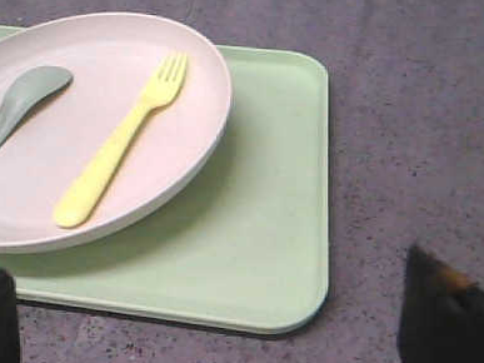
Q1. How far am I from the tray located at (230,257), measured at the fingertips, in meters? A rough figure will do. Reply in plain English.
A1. Distance from the claw tips to the tray located at (230,257) is estimated at 0.24 m.

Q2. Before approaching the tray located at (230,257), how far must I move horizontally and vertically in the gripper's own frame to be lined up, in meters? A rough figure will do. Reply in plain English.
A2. The alignment correction needed for the tray located at (230,257) in the gripper's own frame is 0.02 m to the right and 0.12 m down.

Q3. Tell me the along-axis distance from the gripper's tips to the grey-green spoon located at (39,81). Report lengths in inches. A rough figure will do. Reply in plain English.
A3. Counting only the direction the gripper points, the grey-green spoon located at (39,81) is ahead of the jaw tips by 14 in.

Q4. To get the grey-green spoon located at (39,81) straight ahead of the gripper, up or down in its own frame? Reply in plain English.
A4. In the end effector's frame, the vertical direction toward the grey-green spoon located at (39,81) is down.

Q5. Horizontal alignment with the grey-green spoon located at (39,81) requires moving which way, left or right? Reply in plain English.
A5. For alignment with the grey-green spoon located at (39,81), the direction of travel is left.

